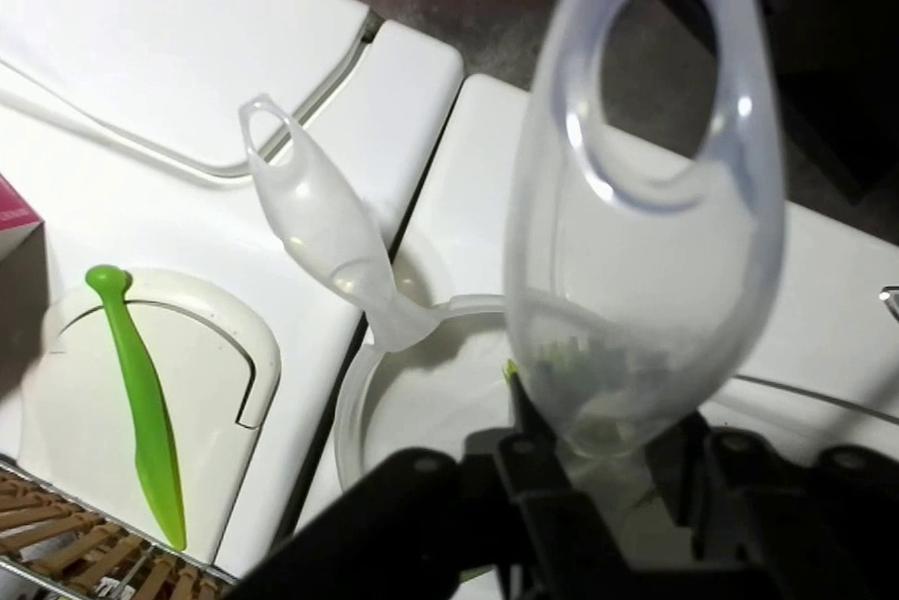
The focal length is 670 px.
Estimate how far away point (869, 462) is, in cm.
11.8
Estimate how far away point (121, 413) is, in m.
0.375
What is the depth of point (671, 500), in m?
0.145
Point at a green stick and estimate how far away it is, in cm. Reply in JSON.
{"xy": [149, 417], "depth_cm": 36.8}
